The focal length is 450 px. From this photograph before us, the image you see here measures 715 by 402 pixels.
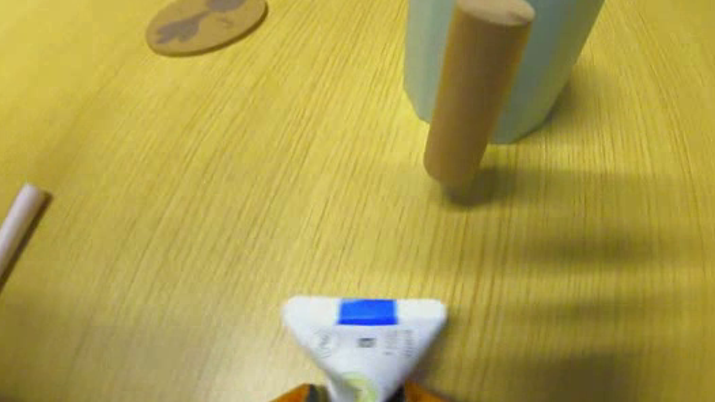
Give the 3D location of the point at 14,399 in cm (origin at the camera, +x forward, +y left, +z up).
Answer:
(12.9, 15.5, -9.9)

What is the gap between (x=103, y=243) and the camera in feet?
0.559

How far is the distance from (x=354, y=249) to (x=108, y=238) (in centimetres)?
11.1

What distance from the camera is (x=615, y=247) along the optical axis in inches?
6.47

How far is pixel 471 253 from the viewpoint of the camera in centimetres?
16.5

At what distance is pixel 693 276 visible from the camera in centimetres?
15.5

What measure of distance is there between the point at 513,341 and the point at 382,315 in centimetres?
5.1

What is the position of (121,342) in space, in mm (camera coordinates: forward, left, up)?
(147, 94, -63)

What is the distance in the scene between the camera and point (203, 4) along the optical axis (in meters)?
0.257

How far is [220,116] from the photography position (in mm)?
206

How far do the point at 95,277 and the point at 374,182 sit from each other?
0.430 feet

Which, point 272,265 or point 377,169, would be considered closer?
point 272,265

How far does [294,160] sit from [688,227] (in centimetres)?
19.4

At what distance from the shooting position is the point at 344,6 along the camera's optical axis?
0.256 metres

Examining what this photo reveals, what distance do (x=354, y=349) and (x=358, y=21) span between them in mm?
213

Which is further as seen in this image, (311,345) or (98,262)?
(98,262)

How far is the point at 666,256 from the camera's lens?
16.1 centimetres

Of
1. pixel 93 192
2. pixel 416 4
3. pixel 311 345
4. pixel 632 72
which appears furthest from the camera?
pixel 632 72

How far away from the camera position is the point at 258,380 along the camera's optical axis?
141 mm

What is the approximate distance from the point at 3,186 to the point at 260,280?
17.4cm

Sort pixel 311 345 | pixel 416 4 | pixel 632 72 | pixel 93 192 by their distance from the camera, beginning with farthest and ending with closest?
1. pixel 632 72
2. pixel 93 192
3. pixel 416 4
4. pixel 311 345

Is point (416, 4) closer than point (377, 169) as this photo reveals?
Yes

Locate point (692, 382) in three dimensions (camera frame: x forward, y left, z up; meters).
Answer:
(0.129, -0.144, -0.086)
